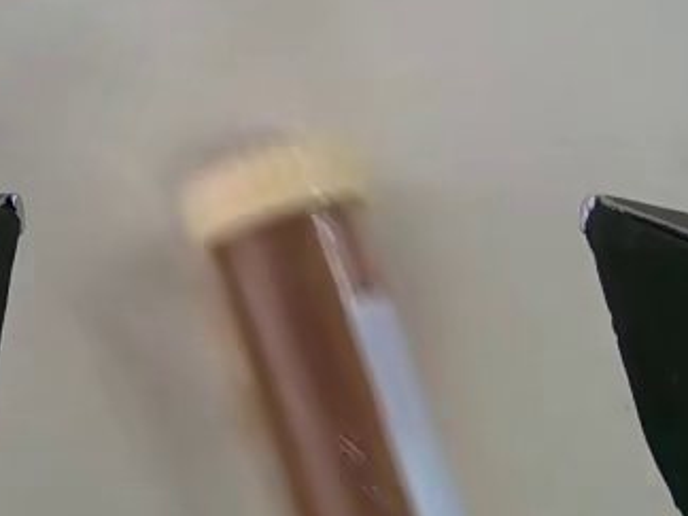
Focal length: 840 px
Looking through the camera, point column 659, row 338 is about 94 millimetres away.
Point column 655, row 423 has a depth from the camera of 96 millimetres.
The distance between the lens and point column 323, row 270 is 157 millimetres.
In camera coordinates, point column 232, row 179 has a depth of 166 millimetres.
